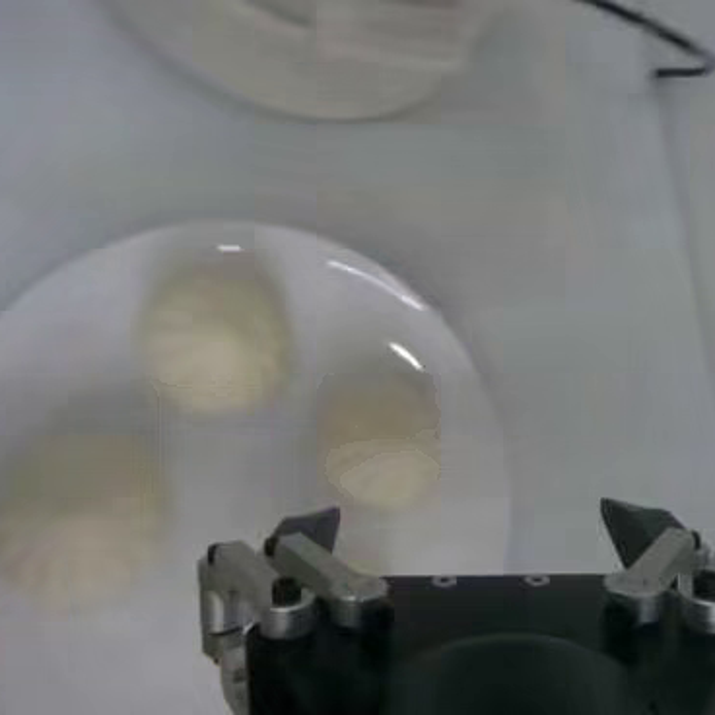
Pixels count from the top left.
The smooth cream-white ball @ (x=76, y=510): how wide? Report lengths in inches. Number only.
3.1
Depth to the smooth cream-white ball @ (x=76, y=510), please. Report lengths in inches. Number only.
12.4
